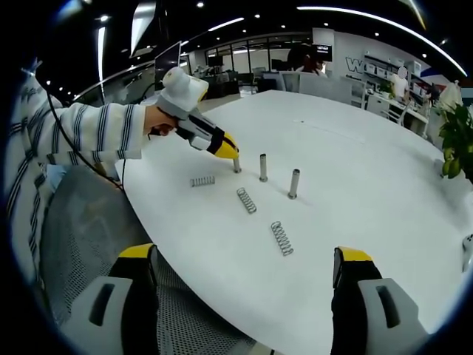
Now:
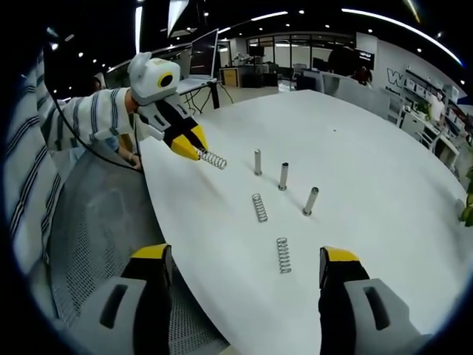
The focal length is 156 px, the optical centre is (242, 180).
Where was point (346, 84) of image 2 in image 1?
[306, 79]
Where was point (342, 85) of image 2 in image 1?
[303, 80]
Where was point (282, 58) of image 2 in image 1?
[241, 65]
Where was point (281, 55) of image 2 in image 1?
[240, 62]
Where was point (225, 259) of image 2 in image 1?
[225, 255]
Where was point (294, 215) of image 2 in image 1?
[281, 201]
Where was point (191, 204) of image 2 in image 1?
[178, 210]
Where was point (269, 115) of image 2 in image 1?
[237, 118]
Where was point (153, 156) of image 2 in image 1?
[130, 173]
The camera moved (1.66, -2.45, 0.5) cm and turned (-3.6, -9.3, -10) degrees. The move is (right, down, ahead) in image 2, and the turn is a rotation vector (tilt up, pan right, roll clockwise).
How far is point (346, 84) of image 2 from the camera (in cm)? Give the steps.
In image 1: (306, 79)
Lens distortion: too large to triangulate
Estimated depth: about 85.9 cm
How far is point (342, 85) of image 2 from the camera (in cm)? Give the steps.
In image 1: (303, 80)
Lens distortion: too large to triangulate
Estimated depth: about 88.4 cm
